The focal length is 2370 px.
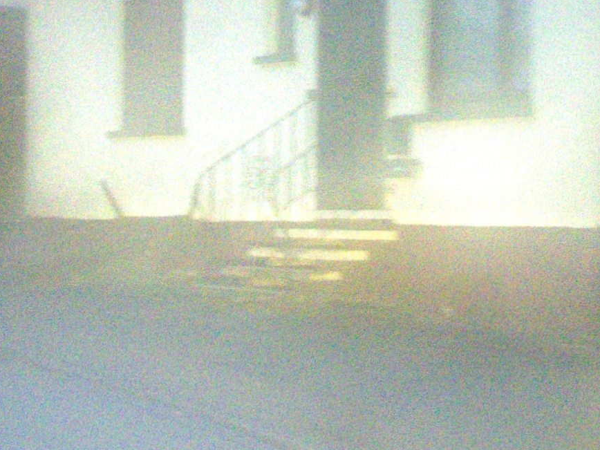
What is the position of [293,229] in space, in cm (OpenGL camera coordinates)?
(-6, -4, -2128)

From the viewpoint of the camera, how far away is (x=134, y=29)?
79.8ft

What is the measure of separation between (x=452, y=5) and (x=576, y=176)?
7.73 ft

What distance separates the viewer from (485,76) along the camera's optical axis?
19.2m

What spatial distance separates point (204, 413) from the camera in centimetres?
1298

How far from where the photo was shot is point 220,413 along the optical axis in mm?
12832

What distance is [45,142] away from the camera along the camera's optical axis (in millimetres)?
26296

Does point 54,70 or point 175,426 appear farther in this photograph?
point 54,70

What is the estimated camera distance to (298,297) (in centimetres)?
1918

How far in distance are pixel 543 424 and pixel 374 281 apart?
705 centimetres

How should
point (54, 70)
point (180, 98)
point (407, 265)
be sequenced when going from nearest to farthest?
point (407, 265) → point (180, 98) → point (54, 70)

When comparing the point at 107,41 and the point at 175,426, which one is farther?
the point at 107,41

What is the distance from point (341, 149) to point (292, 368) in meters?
5.26

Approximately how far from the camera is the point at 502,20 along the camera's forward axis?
750 inches

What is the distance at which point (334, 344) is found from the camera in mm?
16989

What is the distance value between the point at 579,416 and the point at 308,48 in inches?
351

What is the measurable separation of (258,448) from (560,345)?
6347 millimetres

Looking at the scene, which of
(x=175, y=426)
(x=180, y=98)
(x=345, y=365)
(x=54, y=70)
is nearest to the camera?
(x=175, y=426)

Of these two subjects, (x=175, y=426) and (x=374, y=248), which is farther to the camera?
(x=374, y=248)

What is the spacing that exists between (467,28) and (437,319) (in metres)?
2.36

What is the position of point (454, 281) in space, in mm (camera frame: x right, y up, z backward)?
(1234, -449, -19050)

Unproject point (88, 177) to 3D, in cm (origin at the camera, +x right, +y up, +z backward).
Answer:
(-228, 50, -2542)

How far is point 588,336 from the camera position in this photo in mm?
17397
